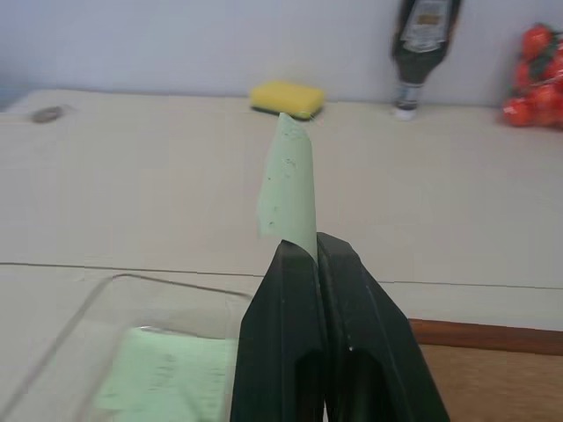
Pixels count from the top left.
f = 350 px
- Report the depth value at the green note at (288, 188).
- around 11 cm
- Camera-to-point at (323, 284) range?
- around 7 cm
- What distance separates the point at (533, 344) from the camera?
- around 23 cm
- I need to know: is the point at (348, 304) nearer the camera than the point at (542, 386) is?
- yes
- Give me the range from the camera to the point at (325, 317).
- around 7 cm
